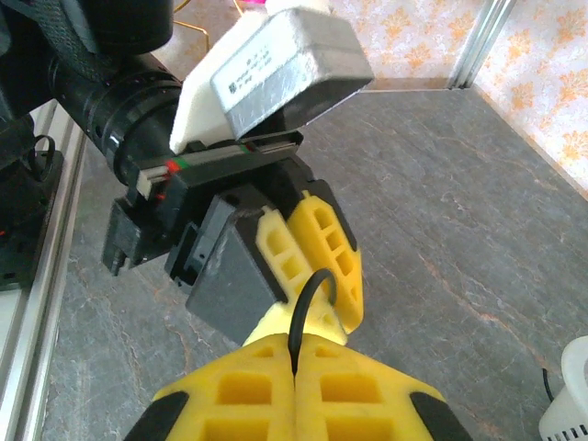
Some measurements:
the surface at column 137, row 62 behind the surface at column 242, row 231 (depth): 48mm
farther one between the surface at column 567, row 192 and the surface at column 148, row 246: the surface at column 567, row 192
front-most of the surface at column 366, row 23, the surface at column 574, row 92: the surface at column 574, row 92
measured distance the surface at column 366, row 23 to the surface at column 242, row 231: 649mm
estimated depth of the surface at column 137, row 205: 140mm
distance between the surface at column 137, row 205 and the surface at column 567, row 192: 625mm
